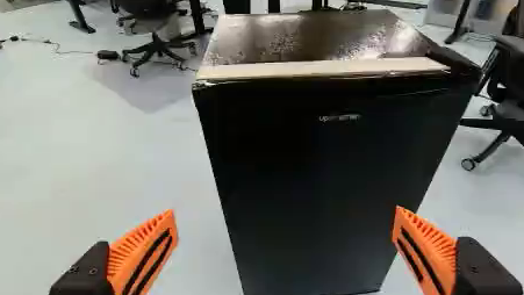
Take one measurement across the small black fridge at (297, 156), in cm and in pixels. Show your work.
True size: about 45.5 cm
Edges: (210, 160), (445, 150)
Size in the image = sqrt((445 - 210)^2 + (160 - 150)^2) = 235 px
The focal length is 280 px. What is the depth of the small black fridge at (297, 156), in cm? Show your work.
Depth = focal length * true size / size in the image = 280 * 45.5 / 235 = 54.2 cm
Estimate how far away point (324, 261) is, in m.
0.782
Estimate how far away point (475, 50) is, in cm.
271.7
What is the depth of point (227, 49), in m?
0.548
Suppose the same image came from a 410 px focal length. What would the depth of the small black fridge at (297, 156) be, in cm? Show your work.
Depth = focal length * true size / size in the image = 410 * 45.5 / 235 = 79.4 cm
